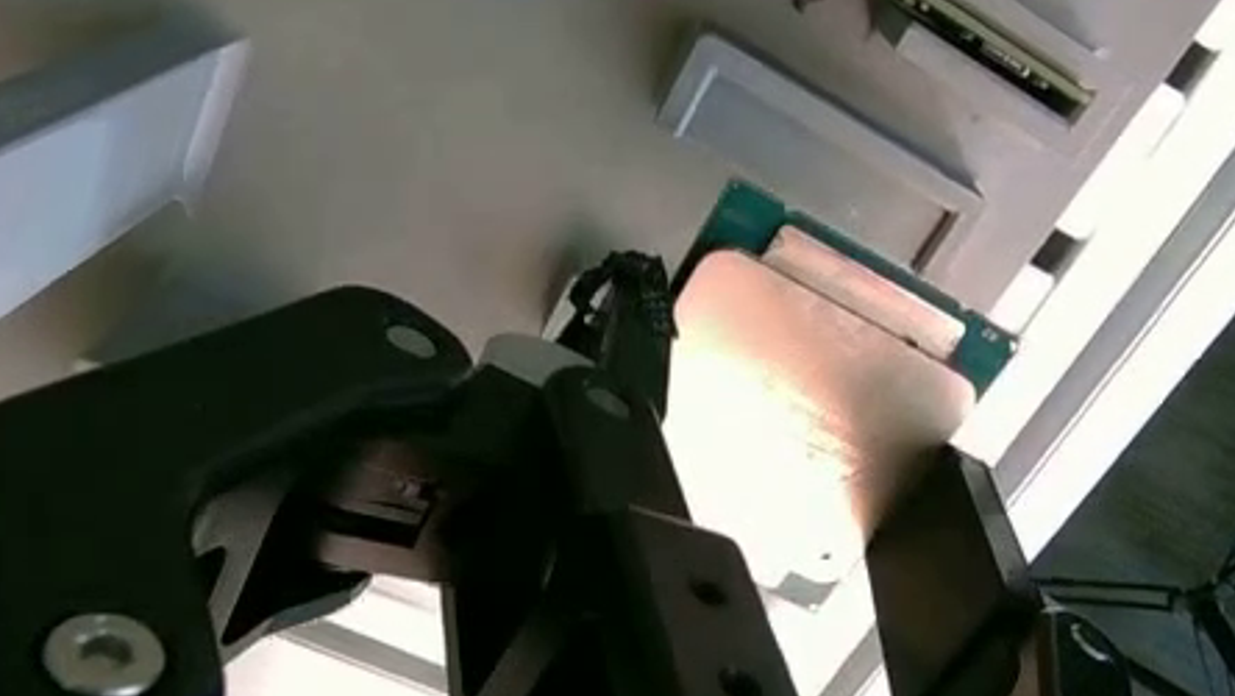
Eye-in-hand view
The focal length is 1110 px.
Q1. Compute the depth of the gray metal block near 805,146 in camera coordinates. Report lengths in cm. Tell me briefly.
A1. Around 18.7 cm.

